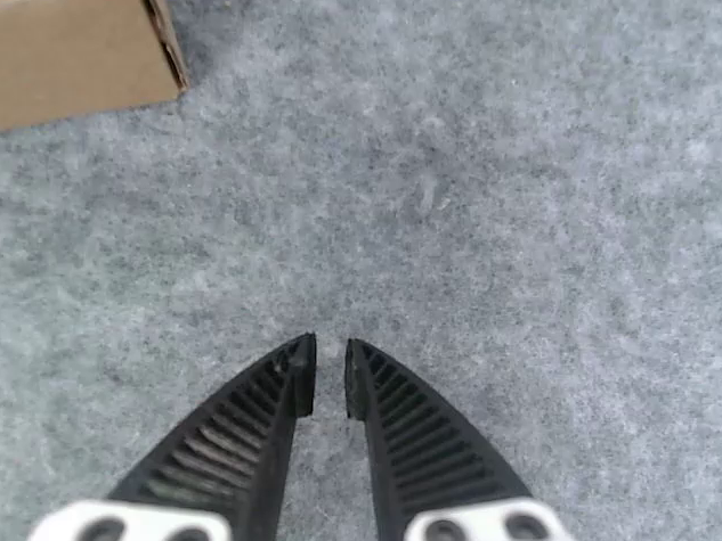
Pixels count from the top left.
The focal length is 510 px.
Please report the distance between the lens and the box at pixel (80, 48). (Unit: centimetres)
15.3 cm

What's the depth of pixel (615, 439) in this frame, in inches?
8.2 in

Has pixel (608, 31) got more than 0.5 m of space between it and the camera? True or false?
False

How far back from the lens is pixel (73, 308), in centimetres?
19.0 cm

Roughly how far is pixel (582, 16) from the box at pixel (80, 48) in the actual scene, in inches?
7.7 in

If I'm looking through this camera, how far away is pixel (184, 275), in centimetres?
19.5 cm

